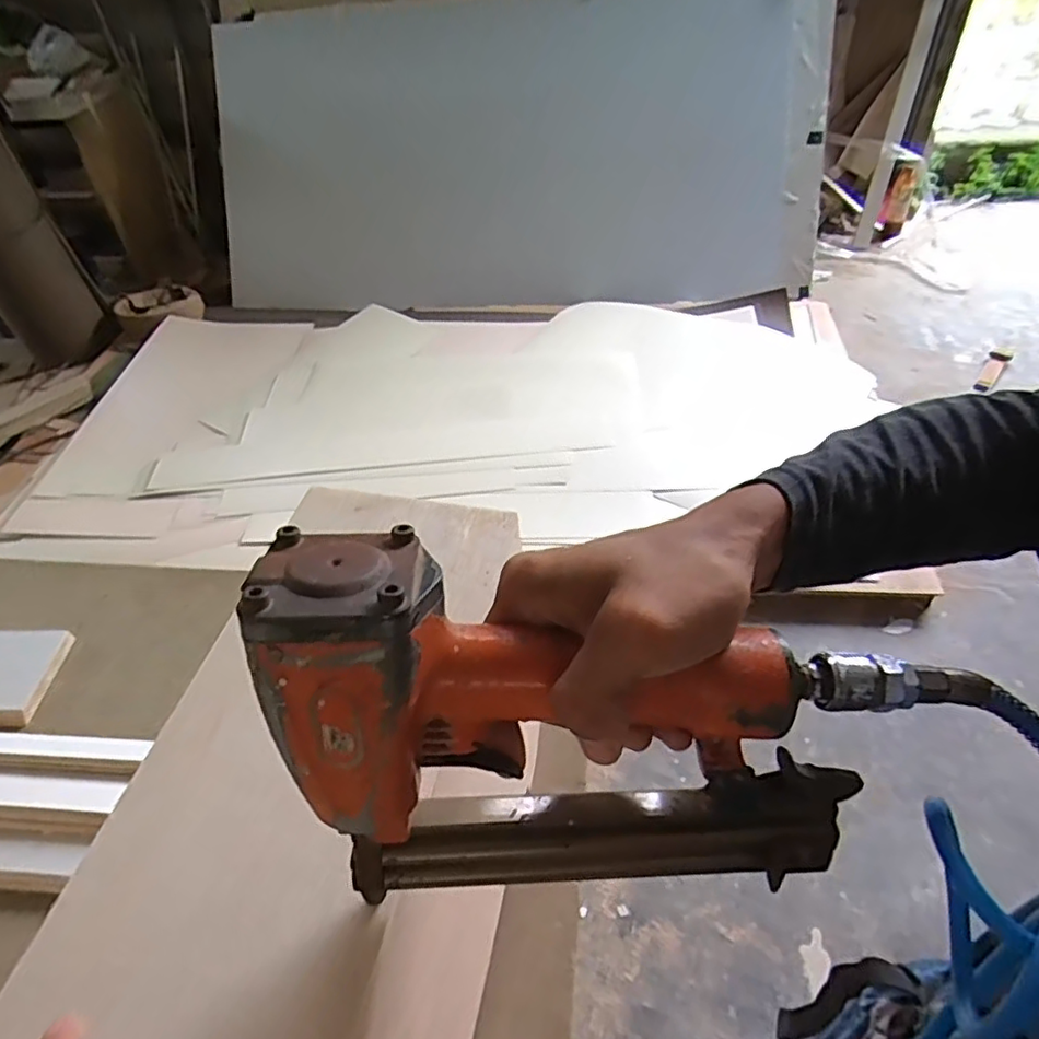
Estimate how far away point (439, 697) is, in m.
0.227
